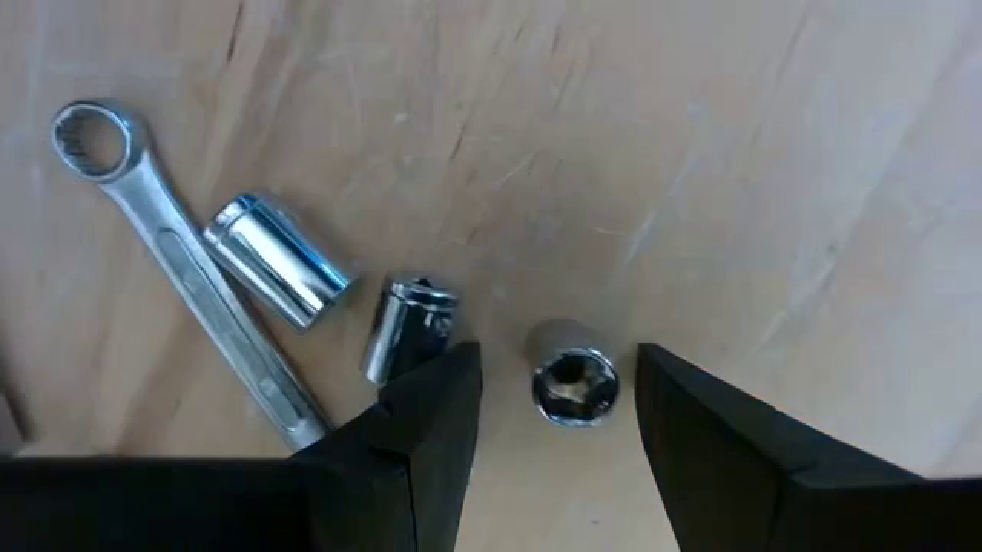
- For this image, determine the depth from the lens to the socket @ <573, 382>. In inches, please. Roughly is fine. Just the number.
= 4
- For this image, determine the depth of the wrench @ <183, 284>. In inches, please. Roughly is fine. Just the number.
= 4
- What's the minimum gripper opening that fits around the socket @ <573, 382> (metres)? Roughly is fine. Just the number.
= 0.02
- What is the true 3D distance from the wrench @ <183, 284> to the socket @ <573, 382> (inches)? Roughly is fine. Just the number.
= 3
